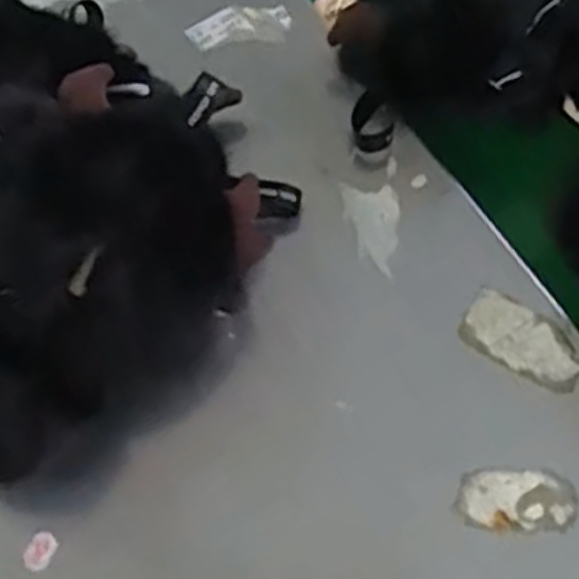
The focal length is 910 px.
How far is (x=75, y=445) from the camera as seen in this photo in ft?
1.03

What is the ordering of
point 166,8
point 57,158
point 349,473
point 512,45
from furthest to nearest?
point 166,8, point 512,45, point 349,473, point 57,158

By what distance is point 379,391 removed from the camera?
33.9 cm

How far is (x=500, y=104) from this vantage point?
37.6cm

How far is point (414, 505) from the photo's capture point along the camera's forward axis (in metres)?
0.32

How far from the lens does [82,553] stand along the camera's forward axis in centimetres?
32.0

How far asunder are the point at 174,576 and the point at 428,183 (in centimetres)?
18.1

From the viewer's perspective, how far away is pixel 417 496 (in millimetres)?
322

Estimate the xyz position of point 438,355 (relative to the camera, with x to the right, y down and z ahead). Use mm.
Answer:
(57, 25, 345)

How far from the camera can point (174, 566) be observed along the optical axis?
0.32 m

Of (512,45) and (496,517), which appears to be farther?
(512,45)

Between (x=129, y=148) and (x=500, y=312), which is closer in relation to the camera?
(x=129, y=148)

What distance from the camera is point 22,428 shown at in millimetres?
299

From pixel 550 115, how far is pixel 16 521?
272 millimetres

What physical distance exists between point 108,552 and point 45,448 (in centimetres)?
4.4

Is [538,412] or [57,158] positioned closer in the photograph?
[57,158]

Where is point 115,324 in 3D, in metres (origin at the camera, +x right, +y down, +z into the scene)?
(-0.056, 0.011, 0.302)

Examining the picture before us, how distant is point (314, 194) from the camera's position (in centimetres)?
37.6

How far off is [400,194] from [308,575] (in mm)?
156

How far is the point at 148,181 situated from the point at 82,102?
40mm

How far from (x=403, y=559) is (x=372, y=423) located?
0.05m

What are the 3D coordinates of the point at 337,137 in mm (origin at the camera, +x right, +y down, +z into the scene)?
(21, -65, 387)

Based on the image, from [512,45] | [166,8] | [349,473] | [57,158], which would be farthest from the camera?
[166,8]
